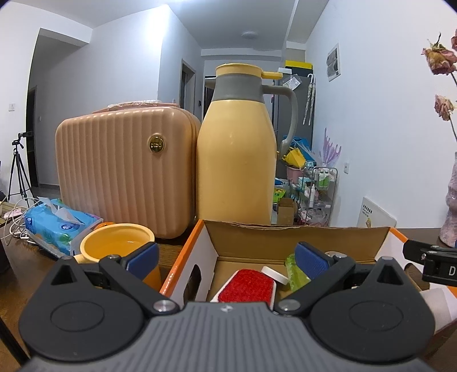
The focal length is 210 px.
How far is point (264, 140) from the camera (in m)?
0.326
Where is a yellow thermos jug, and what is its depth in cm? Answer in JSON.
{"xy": [237, 154], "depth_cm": 31.7}
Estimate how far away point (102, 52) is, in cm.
221.9
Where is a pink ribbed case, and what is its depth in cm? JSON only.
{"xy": [111, 176], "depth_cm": 33.6}
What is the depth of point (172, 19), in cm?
226.3
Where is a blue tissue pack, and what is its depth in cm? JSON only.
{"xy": [60, 237], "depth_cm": 24.8}
